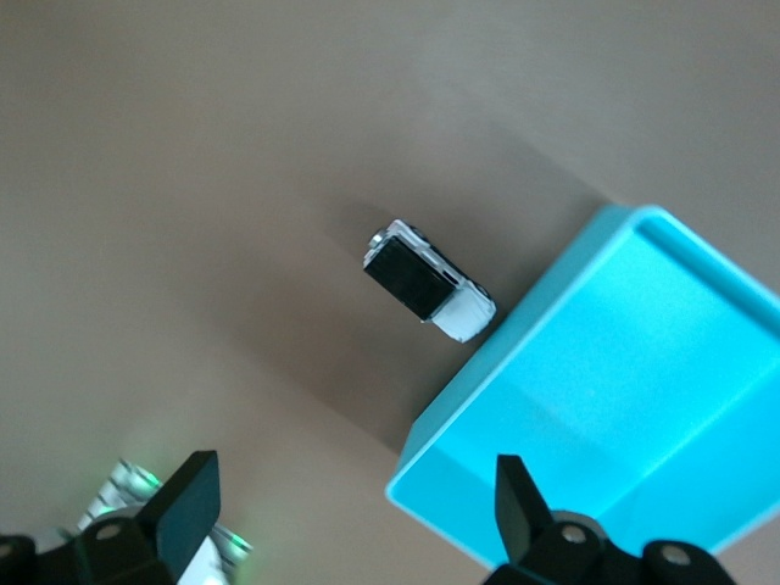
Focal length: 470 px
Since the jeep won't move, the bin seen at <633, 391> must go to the left in the image to meet it.
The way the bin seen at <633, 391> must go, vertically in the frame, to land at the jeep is up.
